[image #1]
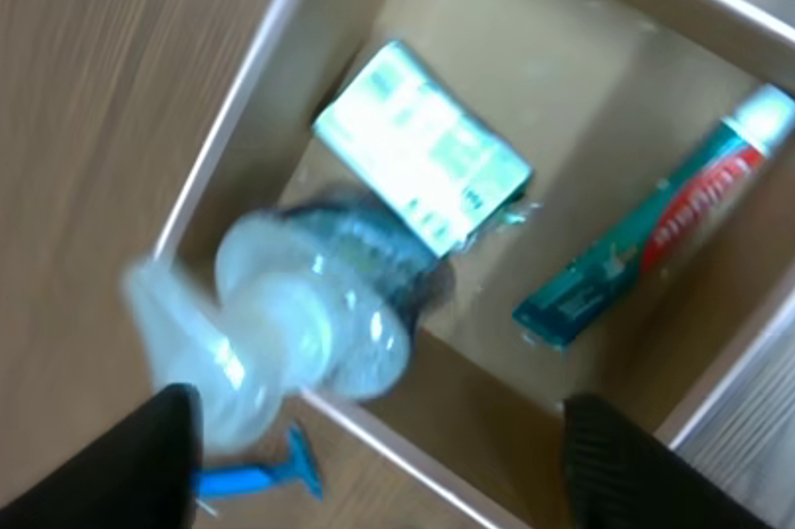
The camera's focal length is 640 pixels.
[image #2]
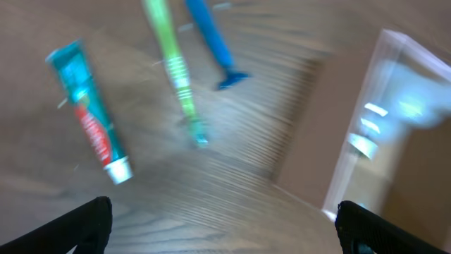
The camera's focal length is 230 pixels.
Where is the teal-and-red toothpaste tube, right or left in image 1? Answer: right
